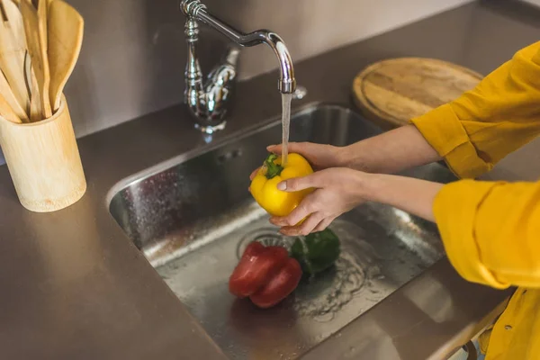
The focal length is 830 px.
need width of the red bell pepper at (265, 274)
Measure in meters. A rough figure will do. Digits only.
0.09

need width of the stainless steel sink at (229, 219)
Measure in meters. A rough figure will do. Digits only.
0.46

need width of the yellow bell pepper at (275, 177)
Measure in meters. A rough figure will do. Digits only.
0.08

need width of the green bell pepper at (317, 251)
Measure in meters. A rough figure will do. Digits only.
0.07

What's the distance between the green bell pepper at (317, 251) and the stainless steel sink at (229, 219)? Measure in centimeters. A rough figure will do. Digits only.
17

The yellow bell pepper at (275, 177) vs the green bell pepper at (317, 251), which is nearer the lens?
yellow bell pepper

